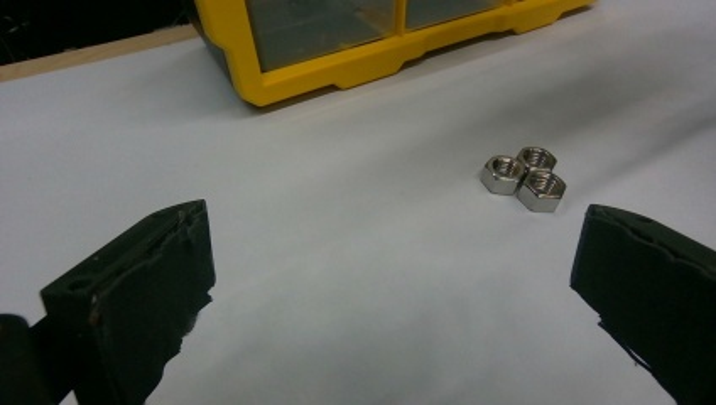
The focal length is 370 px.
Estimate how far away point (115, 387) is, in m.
0.060
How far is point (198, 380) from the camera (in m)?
0.145
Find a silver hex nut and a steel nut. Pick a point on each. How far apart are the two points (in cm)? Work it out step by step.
Silver hex nut: pixel (536, 156), depth: about 21.2 cm
Steel nut: pixel (504, 172), depth: about 20.9 cm
Offset in the image plane: about 2.2 cm
Depth offset = 21.2 - 20.9 = 0.3 cm
Distance = sqrt(offset in the image plane^2 + depth offset^2) = sqrt(2.2^2 + 0.3^2) = 2.2 cm
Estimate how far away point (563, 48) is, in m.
0.329
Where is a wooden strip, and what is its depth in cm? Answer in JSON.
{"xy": [73, 58], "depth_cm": 34.1}
